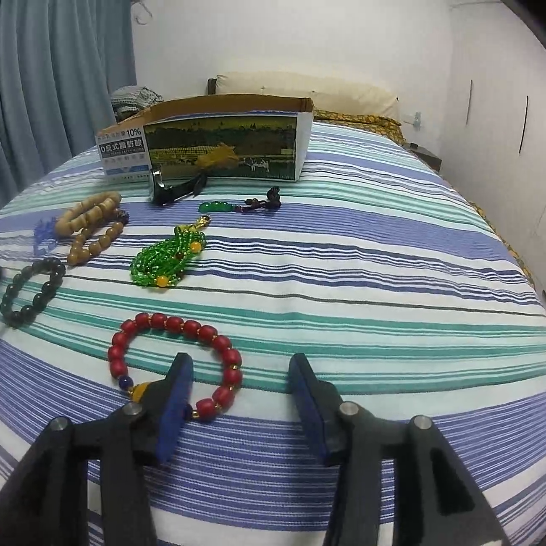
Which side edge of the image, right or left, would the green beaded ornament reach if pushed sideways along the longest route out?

Right

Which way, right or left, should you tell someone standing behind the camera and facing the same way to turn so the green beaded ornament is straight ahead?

Left

